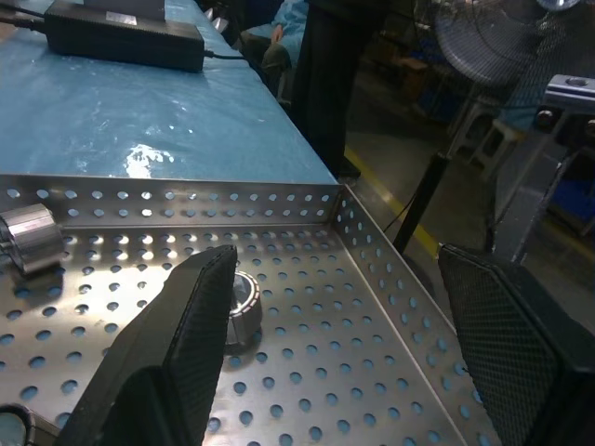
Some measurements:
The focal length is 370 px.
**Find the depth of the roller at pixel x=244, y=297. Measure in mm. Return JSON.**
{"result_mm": 210}

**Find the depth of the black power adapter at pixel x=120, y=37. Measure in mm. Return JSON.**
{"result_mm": 499}

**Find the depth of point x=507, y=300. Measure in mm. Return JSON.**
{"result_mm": 72}

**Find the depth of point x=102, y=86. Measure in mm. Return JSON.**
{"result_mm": 438}

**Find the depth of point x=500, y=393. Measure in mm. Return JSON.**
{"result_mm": 73}

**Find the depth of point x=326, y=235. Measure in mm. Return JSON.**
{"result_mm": 302}

